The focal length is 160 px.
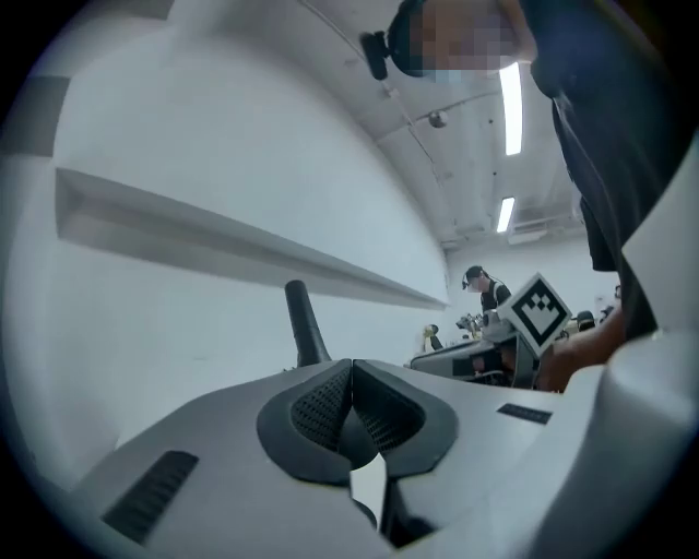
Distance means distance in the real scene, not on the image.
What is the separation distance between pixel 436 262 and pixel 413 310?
4.893ft

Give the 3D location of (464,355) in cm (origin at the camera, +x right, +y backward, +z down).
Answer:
(12.0, -14.5, 8.1)

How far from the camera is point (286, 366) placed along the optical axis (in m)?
0.642

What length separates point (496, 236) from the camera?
3.415m

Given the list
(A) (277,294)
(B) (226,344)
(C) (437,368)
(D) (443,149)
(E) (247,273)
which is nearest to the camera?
(C) (437,368)

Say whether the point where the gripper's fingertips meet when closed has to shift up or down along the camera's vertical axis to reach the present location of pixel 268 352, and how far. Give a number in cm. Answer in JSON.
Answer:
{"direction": "down", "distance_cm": 24.3}

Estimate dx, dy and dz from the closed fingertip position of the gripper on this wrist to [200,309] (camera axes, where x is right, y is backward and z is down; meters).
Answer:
(-0.511, -0.325, 0.048)

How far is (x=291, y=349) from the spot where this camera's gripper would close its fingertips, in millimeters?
680

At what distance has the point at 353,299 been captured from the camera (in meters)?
1.078

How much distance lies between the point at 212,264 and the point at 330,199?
2.063 ft

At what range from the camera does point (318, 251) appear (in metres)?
0.702

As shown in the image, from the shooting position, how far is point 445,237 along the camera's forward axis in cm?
359.3

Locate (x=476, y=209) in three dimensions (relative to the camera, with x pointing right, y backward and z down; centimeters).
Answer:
(258.2, -275.4, -144.3)

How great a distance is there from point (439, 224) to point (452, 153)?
155.7cm

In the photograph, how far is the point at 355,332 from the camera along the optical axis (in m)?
1.038

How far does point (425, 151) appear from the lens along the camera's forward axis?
5.004 ft

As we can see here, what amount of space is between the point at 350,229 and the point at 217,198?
2.140ft

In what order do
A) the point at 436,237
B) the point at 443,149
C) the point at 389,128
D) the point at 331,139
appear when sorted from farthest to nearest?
1. the point at 436,237
2. the point at 443,149
3. the point at 389,128
4. the point at 331,139

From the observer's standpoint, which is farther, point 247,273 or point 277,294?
point 277,294

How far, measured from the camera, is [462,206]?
9.091 ft

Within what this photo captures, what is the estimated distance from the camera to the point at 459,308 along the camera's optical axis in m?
3.725

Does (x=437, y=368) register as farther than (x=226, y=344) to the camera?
No

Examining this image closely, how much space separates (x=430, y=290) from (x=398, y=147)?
193.6 centimetres

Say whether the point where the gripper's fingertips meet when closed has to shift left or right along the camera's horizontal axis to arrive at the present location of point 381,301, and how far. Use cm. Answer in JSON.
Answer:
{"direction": "right", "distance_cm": 25.3}

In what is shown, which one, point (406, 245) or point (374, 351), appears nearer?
point (374, 351)

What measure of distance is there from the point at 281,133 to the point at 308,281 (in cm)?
75.1

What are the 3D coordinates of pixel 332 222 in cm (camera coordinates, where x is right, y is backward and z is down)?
(-9.2, -80.1, -28.8)
